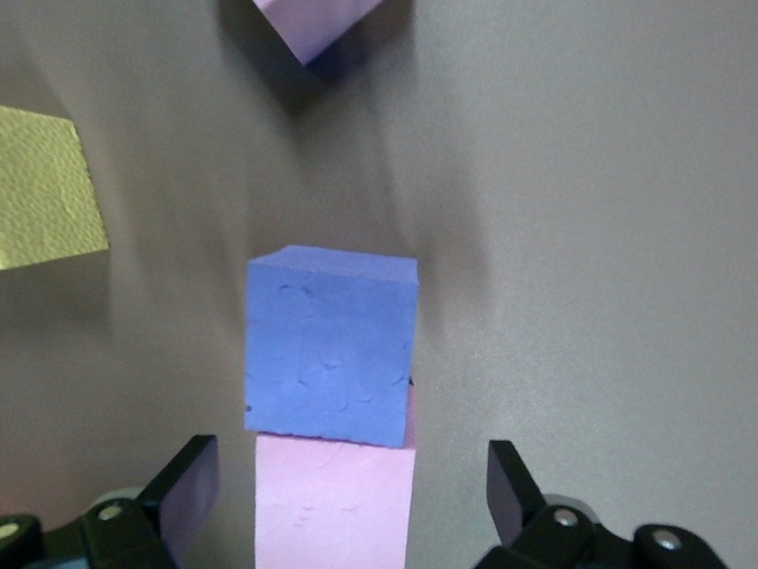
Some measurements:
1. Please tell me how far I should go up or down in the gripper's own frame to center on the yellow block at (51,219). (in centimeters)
Go 8.8 centimeters up.
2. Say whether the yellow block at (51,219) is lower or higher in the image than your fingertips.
The yellow block at (51,219) is higher in the image.
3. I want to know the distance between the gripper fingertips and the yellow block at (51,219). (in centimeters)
15.5 centimeters in a straight line.
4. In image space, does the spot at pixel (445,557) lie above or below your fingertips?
The spot at pixel (445,557) appears below the fingertips in the image.
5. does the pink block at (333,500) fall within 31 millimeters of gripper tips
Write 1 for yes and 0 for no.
1
